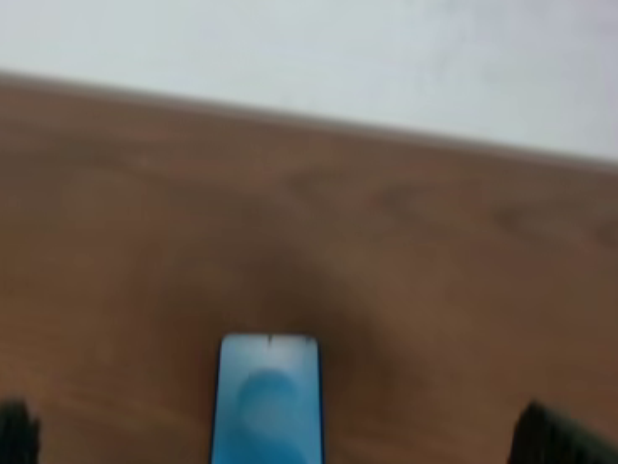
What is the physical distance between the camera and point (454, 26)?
19.34 inches

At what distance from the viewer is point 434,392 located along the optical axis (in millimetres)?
403

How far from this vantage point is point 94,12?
1.701ft

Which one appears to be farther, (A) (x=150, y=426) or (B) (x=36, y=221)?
(B) (x=36, y=221)

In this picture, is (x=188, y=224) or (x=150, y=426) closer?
(x=150, y=426)

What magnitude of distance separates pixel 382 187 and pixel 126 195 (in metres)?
0.239

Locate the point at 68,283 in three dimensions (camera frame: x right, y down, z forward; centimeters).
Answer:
(-19.4, 4.1, 42.7)

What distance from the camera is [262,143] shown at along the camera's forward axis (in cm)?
55.3

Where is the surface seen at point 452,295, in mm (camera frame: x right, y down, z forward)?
(118, 52, 459)

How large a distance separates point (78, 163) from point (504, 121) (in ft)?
1.392

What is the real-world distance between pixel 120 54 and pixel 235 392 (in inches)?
14.59

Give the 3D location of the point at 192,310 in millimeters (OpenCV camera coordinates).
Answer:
(-92, 61, 424)

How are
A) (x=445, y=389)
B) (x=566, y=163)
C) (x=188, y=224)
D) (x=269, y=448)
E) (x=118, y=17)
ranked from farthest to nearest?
(x=566, y=163), (x=118, y=17), (x=188, y=224), (x=445, y=389), (x=269, y=448)

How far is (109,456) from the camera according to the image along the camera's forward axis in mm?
349

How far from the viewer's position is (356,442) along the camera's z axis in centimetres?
37.4

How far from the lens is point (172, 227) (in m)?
0.474

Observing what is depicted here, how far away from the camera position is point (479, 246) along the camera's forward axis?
0.495 meters

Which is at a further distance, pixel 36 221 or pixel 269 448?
pixel 36 221

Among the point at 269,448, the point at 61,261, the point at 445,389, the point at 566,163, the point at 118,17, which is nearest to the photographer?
the point at 269,448

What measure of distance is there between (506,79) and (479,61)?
3.4cm

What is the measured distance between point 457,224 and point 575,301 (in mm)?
116

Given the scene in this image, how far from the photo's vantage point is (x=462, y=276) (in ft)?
1.551

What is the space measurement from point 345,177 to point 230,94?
0.155 metres
